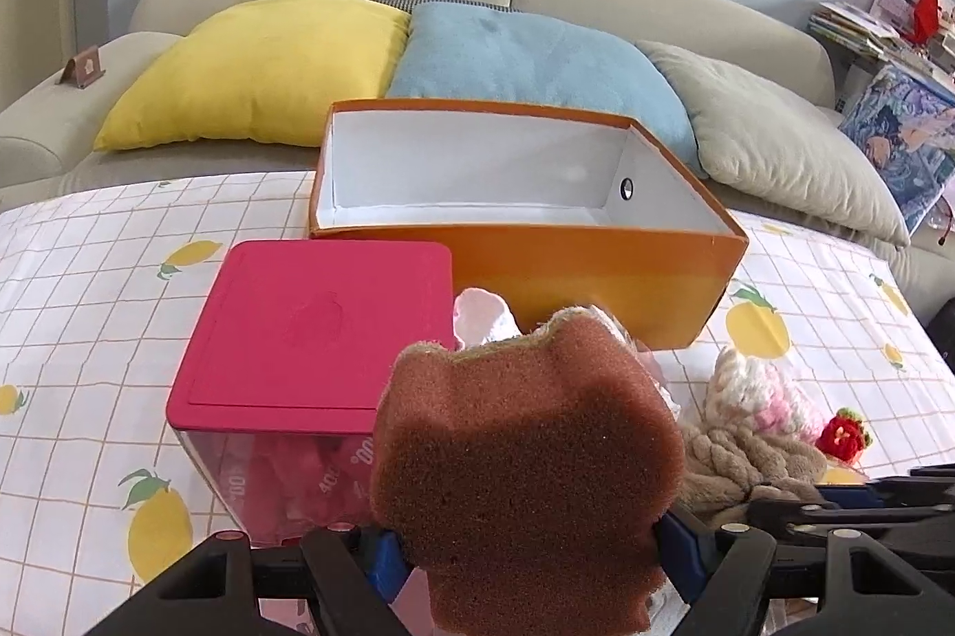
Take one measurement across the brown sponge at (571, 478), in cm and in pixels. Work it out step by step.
True span ≈ 6.7 cm
Opposite edges: (381, 524), (683, 452)
Span in pixels = √((683 − 381)² + (524 − 452)²) = 310 px
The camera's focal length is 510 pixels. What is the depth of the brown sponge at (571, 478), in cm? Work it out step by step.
Distance = focal length × true span ÷ span in pixels = 510 × 6.7 ÷ 310 = 11.0 cm
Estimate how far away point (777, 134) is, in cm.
60.8
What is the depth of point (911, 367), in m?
0.485
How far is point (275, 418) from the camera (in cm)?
16.7
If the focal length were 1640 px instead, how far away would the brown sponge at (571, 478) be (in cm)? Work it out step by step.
Distance = focal length × true span ÷ span in pixels = 1640 × 6.7 ÷ 310 = 35.4 cm
